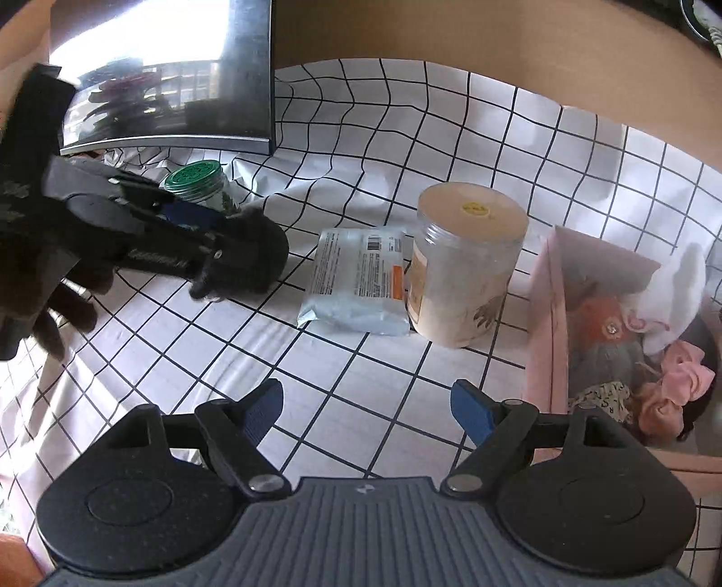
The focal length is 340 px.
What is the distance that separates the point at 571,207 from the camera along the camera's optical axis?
290 mm

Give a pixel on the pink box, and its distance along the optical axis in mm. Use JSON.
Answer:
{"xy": [548, 325], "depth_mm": 208}

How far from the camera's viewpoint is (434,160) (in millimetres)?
329

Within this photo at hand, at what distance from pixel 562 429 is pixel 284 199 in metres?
0.344

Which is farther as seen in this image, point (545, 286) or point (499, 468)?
point (545, 286)

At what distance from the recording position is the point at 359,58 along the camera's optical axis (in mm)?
289

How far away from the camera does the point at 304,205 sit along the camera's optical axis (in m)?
0.348

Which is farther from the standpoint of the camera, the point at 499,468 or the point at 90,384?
the point at 90,384

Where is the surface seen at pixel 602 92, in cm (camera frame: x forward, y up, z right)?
(21.7, 22.1, 23.2)

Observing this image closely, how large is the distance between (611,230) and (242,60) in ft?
1.377

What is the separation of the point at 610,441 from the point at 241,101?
0.393 metres

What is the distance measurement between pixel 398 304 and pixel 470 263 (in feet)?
0.248

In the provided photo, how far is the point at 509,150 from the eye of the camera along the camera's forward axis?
29.2 centimetres

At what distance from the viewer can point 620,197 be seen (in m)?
0.256

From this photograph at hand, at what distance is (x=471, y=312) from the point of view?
0.741 feet

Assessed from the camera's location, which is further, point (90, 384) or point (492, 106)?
point (492, 106)

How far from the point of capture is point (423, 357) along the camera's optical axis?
23.8cm

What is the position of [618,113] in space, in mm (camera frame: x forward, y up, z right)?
(220, 202, 250)
